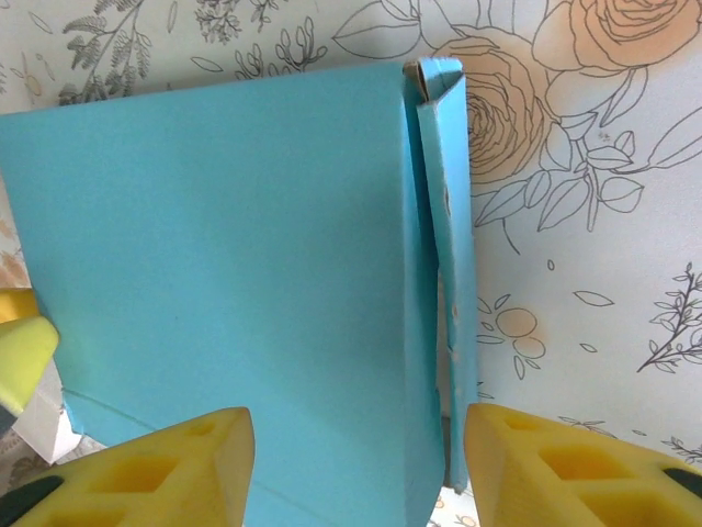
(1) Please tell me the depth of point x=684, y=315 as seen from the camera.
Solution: 11.1 cm
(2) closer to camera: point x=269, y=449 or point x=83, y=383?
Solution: Point x=269, y=449
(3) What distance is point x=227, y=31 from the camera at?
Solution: 13.6 cm
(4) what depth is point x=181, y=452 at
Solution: 7.1 cm
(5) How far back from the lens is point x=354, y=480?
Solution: 13.1 cm
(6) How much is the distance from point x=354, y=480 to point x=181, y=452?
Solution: 7.5 cm
